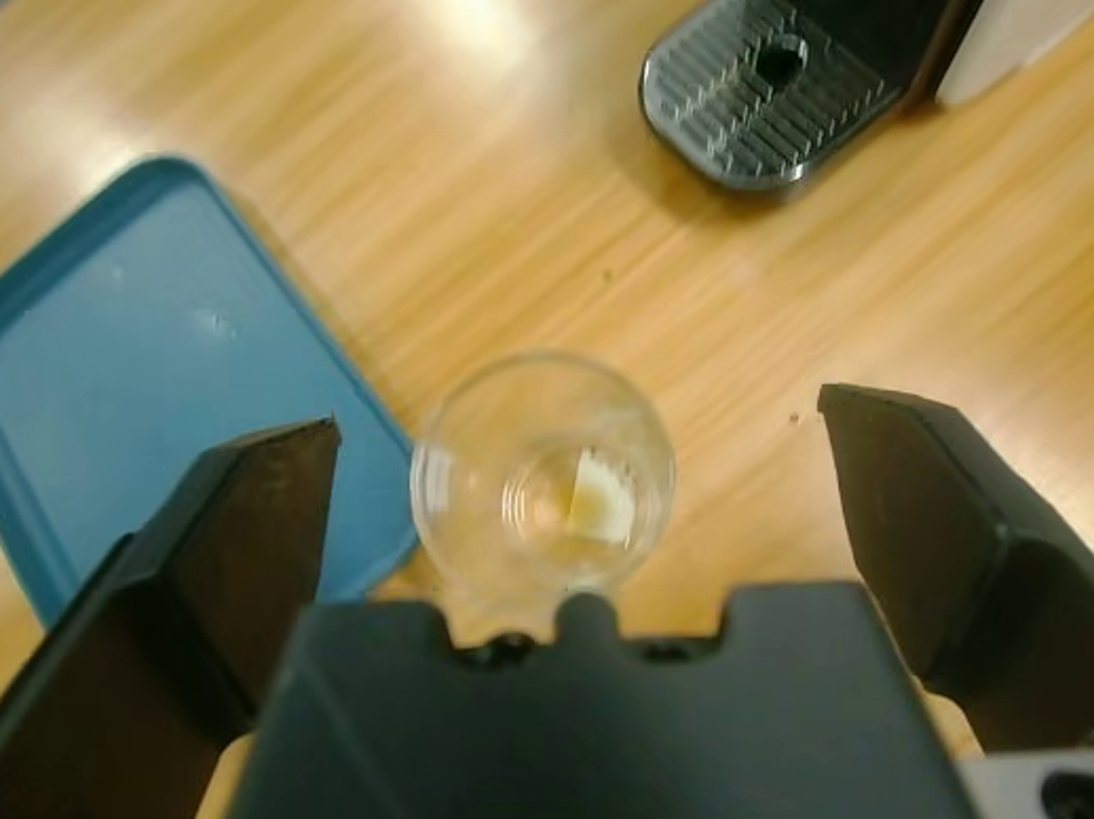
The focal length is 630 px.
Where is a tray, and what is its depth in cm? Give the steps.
Position in the image: (148, 338)
Edge pixels: (9, 559), (322, 325)
Size in the image = sqrt((322 - 9)**2 + (559 - 325)**2) = 391 px
True size ~ 17.7 cm
Depth = focal length * true size / size in the image = 630 * 17.7 / 391 = 28.5 cm
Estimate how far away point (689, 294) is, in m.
0.255
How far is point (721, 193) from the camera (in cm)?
26.1
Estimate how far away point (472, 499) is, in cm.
24.6
